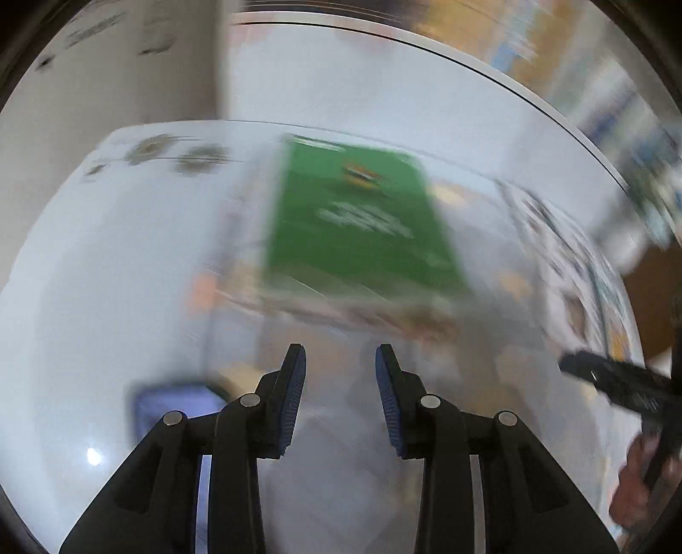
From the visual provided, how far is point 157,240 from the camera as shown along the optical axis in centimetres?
20.4

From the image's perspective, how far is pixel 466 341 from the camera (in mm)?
200

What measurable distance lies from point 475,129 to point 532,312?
28.5 cm

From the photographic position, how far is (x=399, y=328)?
0.20 m

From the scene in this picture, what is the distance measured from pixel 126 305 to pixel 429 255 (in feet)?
0.88

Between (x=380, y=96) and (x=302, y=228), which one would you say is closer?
(x=302, y=228)

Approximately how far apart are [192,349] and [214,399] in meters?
0.04

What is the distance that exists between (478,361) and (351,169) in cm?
22.4

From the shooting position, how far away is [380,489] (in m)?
0.14

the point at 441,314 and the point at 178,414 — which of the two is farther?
the point at 441,314

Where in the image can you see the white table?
(106, 264)

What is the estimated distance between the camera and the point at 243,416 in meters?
0.07

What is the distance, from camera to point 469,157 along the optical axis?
0.36 meters

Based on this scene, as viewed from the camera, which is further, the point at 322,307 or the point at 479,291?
the point at 479,291

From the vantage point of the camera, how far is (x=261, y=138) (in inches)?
12.48

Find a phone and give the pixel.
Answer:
[168, 405]

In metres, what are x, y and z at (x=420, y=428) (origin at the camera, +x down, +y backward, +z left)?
(0.046, -0.071, -0.026)

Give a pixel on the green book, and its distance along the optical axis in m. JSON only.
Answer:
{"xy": [358, 222], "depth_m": 0.221}

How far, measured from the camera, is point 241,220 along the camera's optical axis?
22.9 centimetres

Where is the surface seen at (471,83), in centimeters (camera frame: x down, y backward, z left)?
(-28.3, -25.2, -18.7)
